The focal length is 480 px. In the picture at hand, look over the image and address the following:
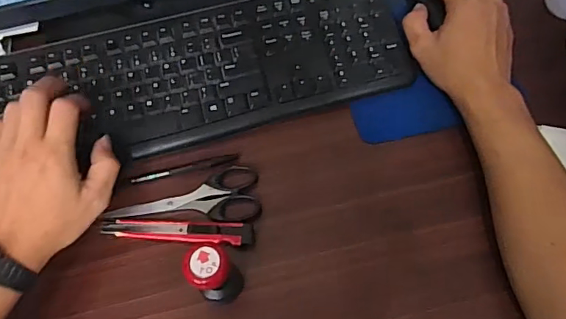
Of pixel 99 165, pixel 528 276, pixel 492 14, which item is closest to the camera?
pixel 528 276

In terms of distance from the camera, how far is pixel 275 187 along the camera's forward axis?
0.469m

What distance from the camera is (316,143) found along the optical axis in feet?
1.585

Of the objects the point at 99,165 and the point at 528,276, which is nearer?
the point at 528,276

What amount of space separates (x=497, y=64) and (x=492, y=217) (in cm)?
14.6

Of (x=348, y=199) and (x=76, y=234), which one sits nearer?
(x=76, y=234)

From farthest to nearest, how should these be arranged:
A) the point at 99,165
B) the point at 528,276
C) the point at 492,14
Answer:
the point at 492,14
the point at 99,165
the point at 528,276

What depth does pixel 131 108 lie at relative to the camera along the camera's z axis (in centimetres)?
48.9

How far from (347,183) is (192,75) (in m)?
0.196

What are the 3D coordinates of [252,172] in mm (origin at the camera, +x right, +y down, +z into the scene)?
(-29, 12, 458)

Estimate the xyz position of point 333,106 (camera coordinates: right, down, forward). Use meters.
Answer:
(0.052, -0.055, 0.491)

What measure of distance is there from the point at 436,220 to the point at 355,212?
7.5 centimetres

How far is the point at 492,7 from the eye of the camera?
45.7 cm

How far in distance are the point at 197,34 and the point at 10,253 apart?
28.1cm

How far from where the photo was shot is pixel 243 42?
51.2 centimetres

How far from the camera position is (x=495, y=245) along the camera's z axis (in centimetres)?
41.8

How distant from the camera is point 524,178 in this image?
0.400 meters

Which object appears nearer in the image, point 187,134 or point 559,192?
point 559,192

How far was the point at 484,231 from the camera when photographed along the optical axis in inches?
16.74

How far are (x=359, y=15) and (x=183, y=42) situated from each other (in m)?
0.193

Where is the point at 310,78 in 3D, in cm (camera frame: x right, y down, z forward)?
(2.9, -8.4, 49.6)

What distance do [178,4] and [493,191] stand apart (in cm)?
41.0

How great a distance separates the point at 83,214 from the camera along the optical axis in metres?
0.402
